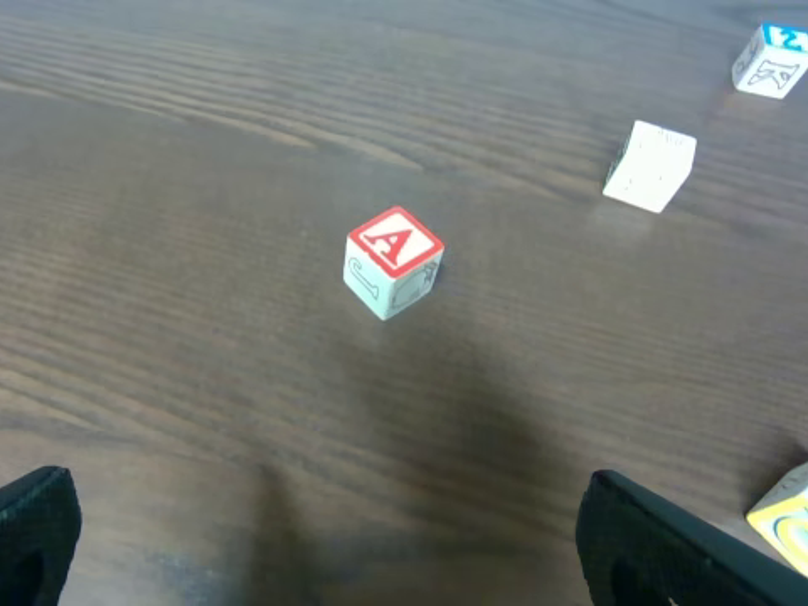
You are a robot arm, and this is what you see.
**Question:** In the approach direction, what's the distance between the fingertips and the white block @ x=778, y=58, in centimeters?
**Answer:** 29.1cm

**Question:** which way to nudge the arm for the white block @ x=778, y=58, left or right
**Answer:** Right

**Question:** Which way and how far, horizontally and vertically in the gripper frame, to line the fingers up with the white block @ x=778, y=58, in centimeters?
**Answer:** Right 27.6cm / up 6.2cm

